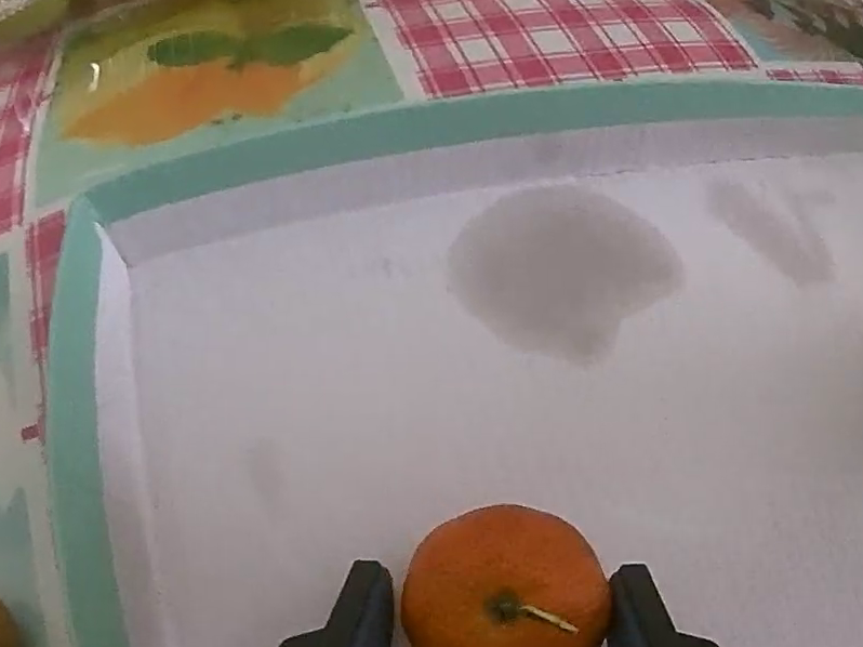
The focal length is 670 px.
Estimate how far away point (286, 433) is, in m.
0.140
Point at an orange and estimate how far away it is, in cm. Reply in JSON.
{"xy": [508, 602], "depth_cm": 10.3}
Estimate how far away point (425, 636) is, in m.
0.107
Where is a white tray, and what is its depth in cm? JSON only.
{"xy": [333, 339], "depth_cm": 14.9}
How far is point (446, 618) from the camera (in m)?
0.104
